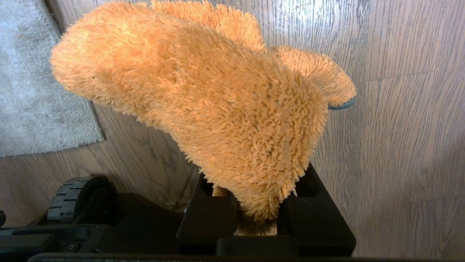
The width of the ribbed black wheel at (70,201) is 65 mm.
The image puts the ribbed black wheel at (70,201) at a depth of 423 mm.
